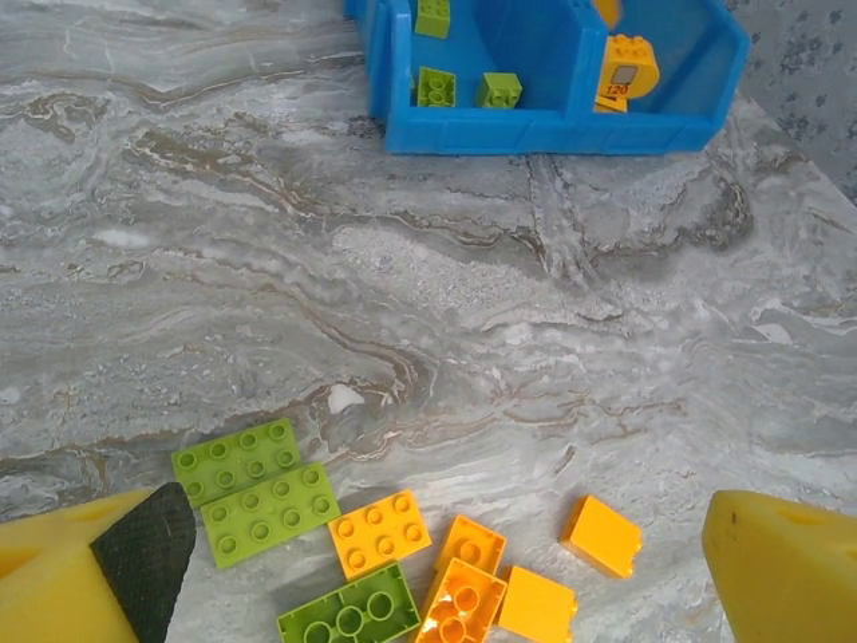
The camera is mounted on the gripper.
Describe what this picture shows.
Green and orange toy building bricks lie on a grey marble-patterned surface between two yellow gripper fingers, with a blue divided bin holding more bricks behind them.
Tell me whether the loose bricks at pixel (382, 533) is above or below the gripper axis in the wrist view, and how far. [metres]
0.148m down relative to the gripper axis.
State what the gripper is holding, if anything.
Nothing; it is open.
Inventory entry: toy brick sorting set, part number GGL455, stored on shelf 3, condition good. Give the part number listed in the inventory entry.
GGL455
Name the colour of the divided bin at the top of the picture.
The bin is blue.
